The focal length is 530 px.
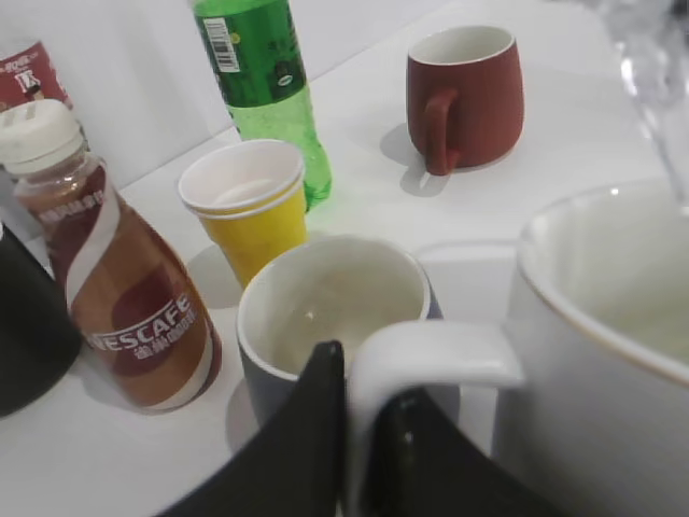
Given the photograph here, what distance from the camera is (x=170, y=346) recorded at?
258 mm

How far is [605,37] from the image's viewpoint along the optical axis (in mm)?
547

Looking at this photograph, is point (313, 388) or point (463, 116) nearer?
point (313, 388)

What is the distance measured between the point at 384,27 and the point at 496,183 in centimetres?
36.8

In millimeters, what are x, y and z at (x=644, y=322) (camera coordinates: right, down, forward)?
(73, 20, 129)

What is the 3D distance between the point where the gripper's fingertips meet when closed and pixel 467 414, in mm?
143

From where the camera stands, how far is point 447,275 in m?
0.323

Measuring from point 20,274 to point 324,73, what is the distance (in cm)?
42.2

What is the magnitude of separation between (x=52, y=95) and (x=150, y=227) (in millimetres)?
148

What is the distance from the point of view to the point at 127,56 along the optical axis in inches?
18.33

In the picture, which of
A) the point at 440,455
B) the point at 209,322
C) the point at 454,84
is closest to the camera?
the point at 440,455

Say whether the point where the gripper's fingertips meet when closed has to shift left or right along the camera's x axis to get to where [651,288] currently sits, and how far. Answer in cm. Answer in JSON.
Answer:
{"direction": "right", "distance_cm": 7.1}

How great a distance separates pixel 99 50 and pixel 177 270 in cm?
28.4

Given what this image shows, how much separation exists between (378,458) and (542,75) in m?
0.496

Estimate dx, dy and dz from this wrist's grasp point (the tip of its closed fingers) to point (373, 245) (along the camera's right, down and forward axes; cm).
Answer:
(1.0, -3.0, 11.2)

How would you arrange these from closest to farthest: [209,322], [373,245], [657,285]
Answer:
[657,285] → [373,245] → [209,322]

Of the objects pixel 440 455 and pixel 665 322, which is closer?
pixel 440 455

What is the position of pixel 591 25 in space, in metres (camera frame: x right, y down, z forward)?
(0.267, -0.233, 0.579)

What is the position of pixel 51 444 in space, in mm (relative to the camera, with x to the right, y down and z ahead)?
(-154, 107, 280)

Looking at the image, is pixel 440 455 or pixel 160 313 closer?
pixel 440 455

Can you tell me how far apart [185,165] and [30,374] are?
0.850ft

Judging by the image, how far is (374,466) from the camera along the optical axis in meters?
0.093

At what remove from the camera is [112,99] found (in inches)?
18.39

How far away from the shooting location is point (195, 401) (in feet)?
0.925

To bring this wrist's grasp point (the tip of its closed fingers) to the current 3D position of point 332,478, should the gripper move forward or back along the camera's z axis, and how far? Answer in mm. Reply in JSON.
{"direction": "back", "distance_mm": 48}

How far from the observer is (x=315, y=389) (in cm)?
9.4

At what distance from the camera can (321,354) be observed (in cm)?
10.9
